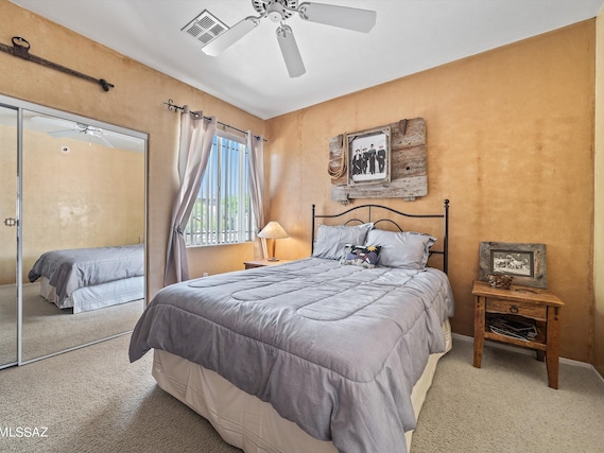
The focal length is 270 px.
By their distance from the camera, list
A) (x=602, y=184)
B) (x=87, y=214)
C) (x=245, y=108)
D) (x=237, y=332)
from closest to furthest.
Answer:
1. (x=237, y=332)
2. (x=602, y=184)
3. (x=87, y=214)
4. (x=245, y=108)

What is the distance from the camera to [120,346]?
2489mm

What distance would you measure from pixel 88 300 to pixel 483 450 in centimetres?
338

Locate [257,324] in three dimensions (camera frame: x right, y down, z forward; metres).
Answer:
(-0.22, 0.48, 1.31)

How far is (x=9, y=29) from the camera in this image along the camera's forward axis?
79.3 inches

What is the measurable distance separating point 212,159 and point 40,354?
2.69 meters

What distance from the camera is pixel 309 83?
3.29 m

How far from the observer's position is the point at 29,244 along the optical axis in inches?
86.1

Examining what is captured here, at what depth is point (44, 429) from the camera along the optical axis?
1469 mm

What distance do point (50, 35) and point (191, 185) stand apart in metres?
1.73

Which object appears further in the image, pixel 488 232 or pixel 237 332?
pixel 488 232

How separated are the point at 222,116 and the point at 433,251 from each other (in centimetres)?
326

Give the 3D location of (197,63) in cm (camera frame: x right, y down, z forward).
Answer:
(-114, -178, 287)

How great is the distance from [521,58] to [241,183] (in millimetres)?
3503

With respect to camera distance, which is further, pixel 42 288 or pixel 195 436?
pixel 42 288

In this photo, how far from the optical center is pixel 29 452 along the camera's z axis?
1.32 meters

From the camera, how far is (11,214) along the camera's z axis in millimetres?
2105

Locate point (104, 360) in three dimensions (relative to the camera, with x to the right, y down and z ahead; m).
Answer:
(-1.69, 1.14, 2.23)

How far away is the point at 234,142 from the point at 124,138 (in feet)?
5.07

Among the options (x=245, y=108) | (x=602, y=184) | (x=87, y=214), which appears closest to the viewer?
(x=602, y=184)

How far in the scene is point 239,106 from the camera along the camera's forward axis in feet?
13.0

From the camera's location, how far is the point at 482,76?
2.71 m

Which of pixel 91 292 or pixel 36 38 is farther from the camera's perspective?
pixel 91 292
